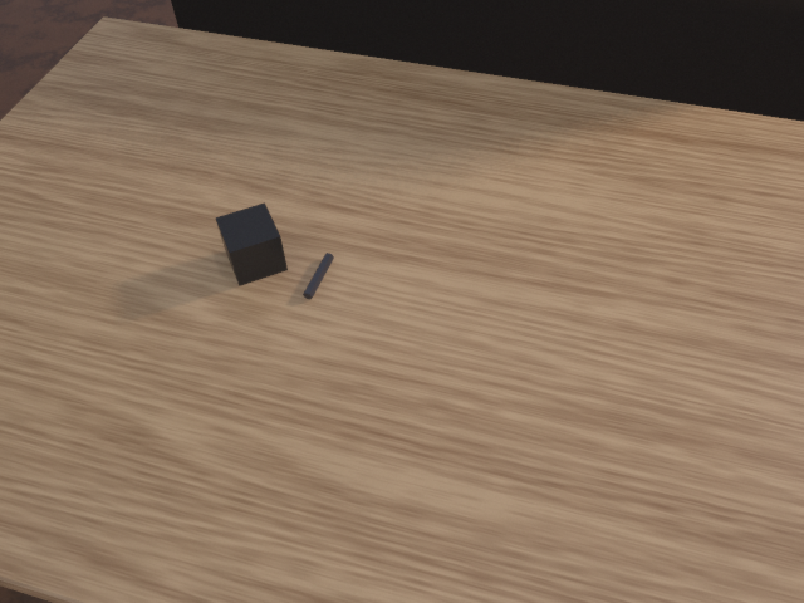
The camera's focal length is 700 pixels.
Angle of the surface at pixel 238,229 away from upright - 90 deg
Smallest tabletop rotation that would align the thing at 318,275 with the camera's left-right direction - 71 deg
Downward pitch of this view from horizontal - 52 deg
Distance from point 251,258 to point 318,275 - 2 inches
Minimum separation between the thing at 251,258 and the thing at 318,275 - 1 inch
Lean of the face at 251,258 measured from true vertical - 0 deg
